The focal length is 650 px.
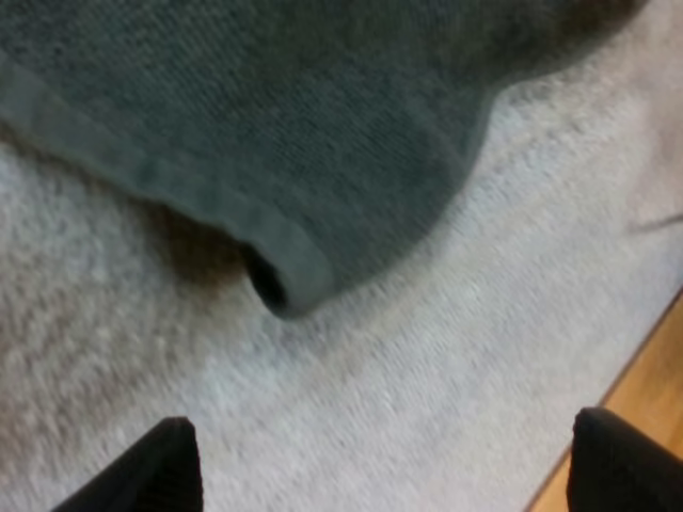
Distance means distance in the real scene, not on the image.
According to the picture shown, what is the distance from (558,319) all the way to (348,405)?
0.452 feet

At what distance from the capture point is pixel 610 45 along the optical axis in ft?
0.97

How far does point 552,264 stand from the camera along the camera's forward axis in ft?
0.94

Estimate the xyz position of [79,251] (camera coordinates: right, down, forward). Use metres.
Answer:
(-0.058, -0.003, 0.137)

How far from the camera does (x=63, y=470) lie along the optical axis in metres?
0.14

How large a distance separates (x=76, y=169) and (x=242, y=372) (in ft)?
0.21

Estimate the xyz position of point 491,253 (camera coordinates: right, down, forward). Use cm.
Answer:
(5.2, -0.5, 24.9)

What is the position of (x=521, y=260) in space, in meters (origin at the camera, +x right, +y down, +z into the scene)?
(0.067, -0.003, 0.266)

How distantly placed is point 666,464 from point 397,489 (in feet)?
0.52

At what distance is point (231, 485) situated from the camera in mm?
170

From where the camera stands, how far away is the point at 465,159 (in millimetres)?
224

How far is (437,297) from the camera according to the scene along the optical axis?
0.23m

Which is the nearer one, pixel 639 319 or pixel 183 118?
pixel 183 118

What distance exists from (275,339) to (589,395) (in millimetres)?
218

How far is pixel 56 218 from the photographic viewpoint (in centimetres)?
13.3

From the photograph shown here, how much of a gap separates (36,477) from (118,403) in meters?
0.02

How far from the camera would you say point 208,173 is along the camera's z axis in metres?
0.15

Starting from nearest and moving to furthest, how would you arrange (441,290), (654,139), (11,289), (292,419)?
(11,289) < (292,419) < (441,290) < (654,139)

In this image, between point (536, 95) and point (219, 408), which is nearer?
point (219, 408)

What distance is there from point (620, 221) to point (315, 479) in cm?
22.0

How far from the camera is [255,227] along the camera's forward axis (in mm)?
160

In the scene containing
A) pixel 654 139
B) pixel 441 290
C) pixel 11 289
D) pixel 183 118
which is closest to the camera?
pixel 11 289

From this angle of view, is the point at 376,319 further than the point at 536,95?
No
